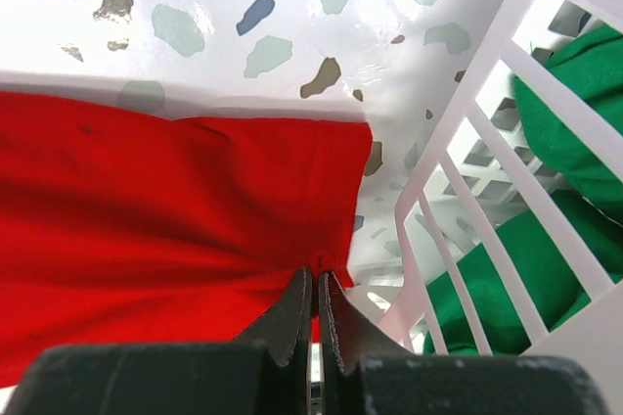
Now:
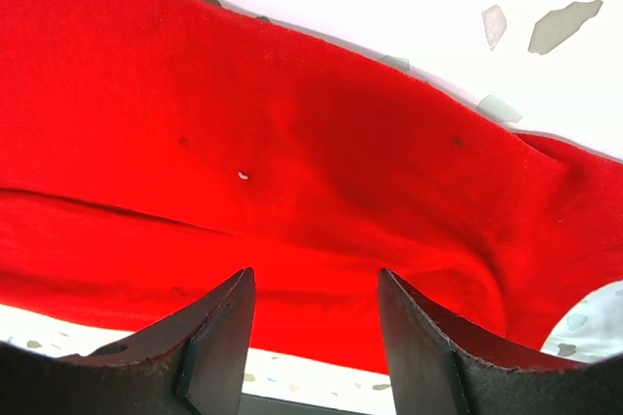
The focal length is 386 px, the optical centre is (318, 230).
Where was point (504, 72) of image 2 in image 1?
[111, 73]
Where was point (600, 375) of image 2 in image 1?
on the gripper
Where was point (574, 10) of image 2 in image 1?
[112, 5]
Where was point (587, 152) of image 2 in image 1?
[246, 108]
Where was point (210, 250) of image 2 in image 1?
[28, 295]
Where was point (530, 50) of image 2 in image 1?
[113, 48]
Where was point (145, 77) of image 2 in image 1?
out of view
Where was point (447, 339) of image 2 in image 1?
on the gripper
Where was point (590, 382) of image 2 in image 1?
on the gripper
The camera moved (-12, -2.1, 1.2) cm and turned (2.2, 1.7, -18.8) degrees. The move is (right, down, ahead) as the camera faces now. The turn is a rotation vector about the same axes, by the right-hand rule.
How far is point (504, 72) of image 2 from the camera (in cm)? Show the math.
Match in image 1: (111, 73)
Lens distortion: small
With the camera's turn undone = (111, 73) rotated by (-2.2, -1.7, 18.8) degrees = (160, 28)
Parallax in x = 160 - 504 = -344 px
Pixels from centre = 160 - 318 = -158 px
Depth = (focal length * move right - pixels from centre * move ahead) / parallax = (386 * (-12) - (-158) * 1.2) / (-344) = (-4632 - (-189.6)) / (-344) = -4442.4 / (-344) = 12.9 cm
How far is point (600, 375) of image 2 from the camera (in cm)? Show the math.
Match in image 1: it moves with the camera, so can't triangulate
Depth ~ 3.7 cm
